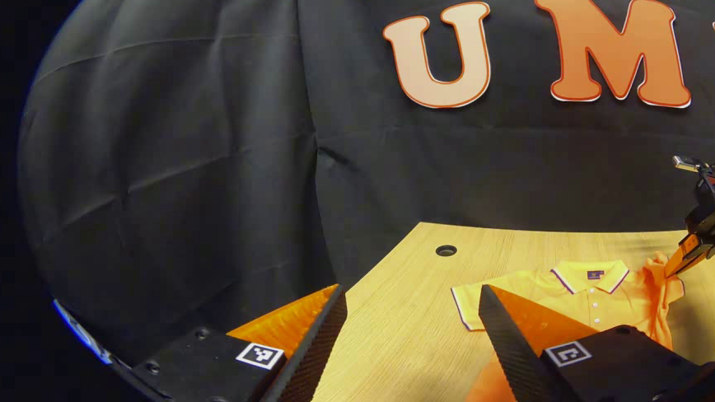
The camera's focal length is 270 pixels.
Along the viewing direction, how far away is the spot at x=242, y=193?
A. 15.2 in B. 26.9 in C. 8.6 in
B
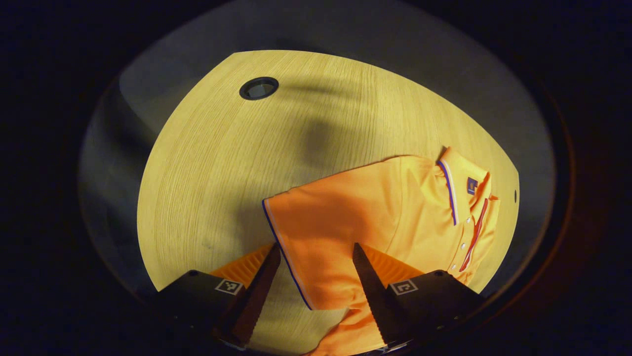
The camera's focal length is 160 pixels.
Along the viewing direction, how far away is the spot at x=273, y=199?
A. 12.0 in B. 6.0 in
B
